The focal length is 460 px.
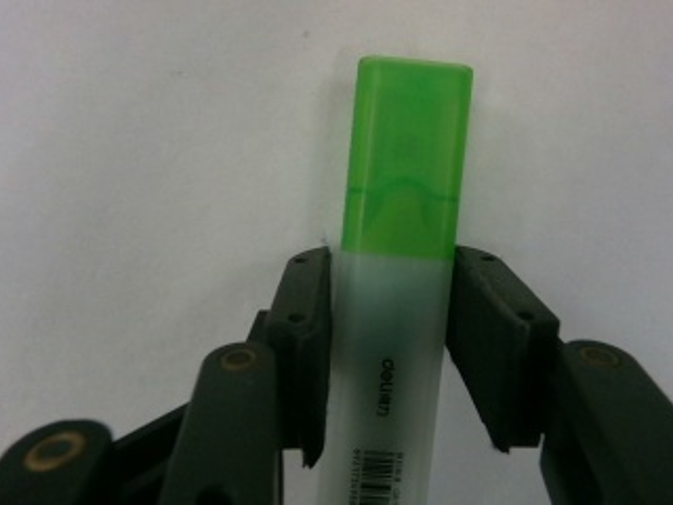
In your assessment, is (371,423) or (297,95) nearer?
(371,423)

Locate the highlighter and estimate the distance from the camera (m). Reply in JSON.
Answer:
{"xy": [398, 261], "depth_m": 0.083}

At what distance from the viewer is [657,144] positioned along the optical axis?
0.10 meters

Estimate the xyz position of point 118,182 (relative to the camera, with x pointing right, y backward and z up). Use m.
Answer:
(-0.053, -0.112, 0.017)

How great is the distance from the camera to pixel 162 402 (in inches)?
4.53

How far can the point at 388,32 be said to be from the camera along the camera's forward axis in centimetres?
10.6

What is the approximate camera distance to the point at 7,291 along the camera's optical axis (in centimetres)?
11.5

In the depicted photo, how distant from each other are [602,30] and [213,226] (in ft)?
0.34

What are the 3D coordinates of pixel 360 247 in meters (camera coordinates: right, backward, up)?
(0.004, -0.083, 0.001)

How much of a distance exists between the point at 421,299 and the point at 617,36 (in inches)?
3.14

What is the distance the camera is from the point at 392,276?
0.08 meters

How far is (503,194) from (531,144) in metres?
0.01

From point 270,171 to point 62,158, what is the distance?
5.1cm

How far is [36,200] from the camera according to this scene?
0.11 metres

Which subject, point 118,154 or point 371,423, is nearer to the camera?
point 371,423

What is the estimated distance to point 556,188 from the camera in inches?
4.19

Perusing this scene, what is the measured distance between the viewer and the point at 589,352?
0.216 ft
